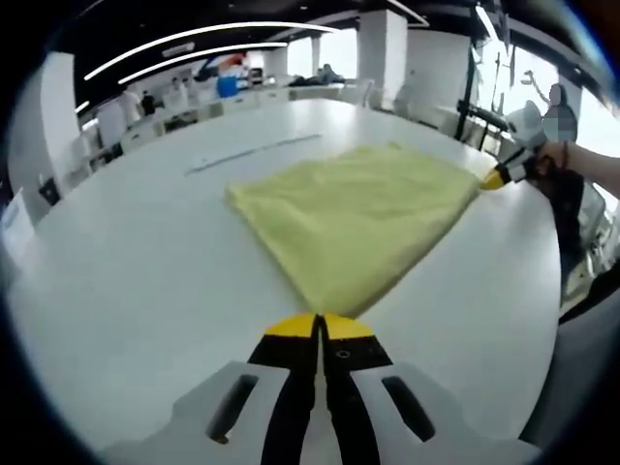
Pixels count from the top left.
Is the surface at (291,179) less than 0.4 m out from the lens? Yes
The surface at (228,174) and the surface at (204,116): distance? Around 4.390 m
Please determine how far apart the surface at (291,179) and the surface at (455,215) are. Around 0.223 m
